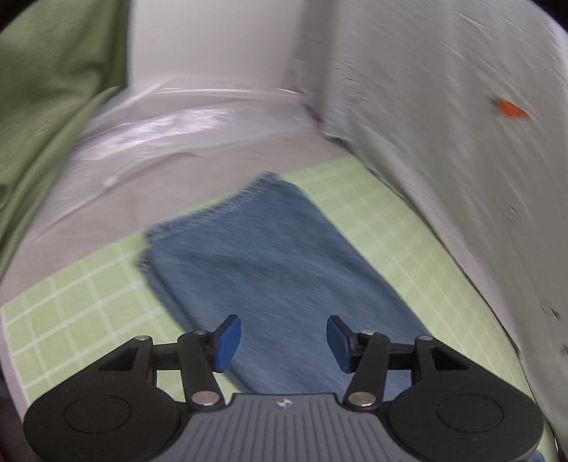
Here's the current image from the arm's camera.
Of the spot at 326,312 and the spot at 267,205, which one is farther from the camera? The spot at 267,205
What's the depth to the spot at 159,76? Approx. 353 mm
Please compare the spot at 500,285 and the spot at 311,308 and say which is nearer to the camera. The spot at 311,308
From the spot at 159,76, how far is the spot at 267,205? Approx. 317 mm
